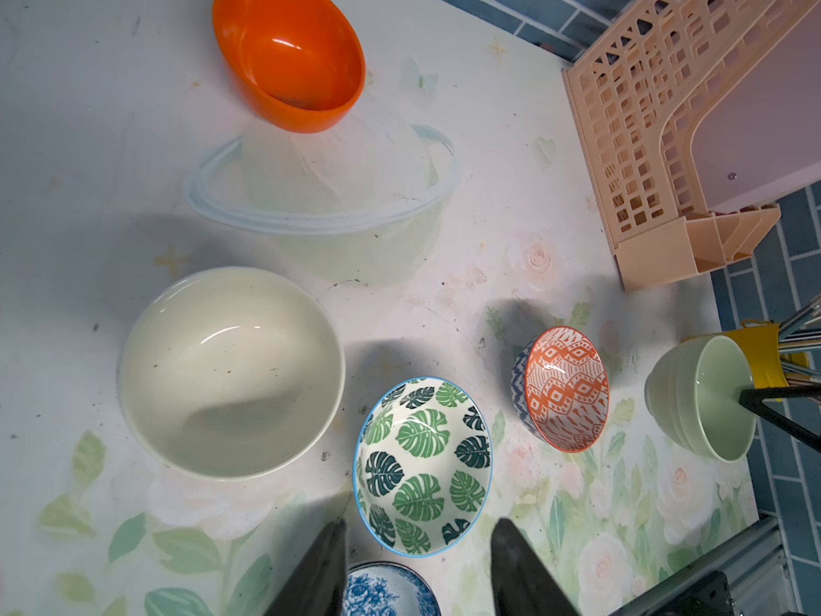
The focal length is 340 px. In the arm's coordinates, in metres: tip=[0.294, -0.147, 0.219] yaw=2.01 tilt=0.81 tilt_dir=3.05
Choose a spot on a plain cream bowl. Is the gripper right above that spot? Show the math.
Plain cream bowl: at (232, 353)
Spot straight below the gripper: (296, 445)
Error right in the picture ≈ -0.052 m
Error up in the picture ≈ 0.063 m
Picture right, in the arm's axes = (cos(yaw), sin(yaw)) = (cos(2.01), sin(2.01)) = (-0.425, 0.905)
Picture up, in the arm's axes = (-sin(yaw), cos(yaw)) = (-0.905, -0.425)
Move = error right · picture right + error up · picture up = -0.052 · (-0.425, 0.905) + 0.063 · (-0.905, -0.425) = (-0.035, -0.074) m
Target = tip + move = (0.294, -0.147) + (-0.035, -0.074) = (0.259, -0.221) m
Length of the move = √((-0.035)² + (-0.074)²) = 0.082 m
Lined up (within 0.02 m)? 0.082 ≥ 0.02, so no
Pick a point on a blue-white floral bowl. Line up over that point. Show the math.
Blue-white floral bowl: at (386, 589)
Spot straight below the gripper: (296, 445)
Error right in the picture ≈ 0.072 m
Error up in the picture ≈ -0.103 m
Picture right, in the arm's axes = (cos(yaw), sin(yaw)) = (cos(2.01), sin(2.01)) = (-0.425, 0.905)
Picture up, in the arm's axes = (-sin(yaw), cos(yaw)) = (-0.905, -0.425)
Move = error right · picture right + error up · picture up = 0.072 · (-0.425, 0.905) + (-0.103) · (-0.905, -0.425) = (0.063, 0.109) m
Target = tip + move = (0.294, -0.147) + (0.063, 0.109) = (0.357, -0.038) m
Length of the move = √(0.063² + 0.109²) = 0.126 m
Lined up to begin with (within 0.02 m)? 0.126 ≥ 0.02, so no
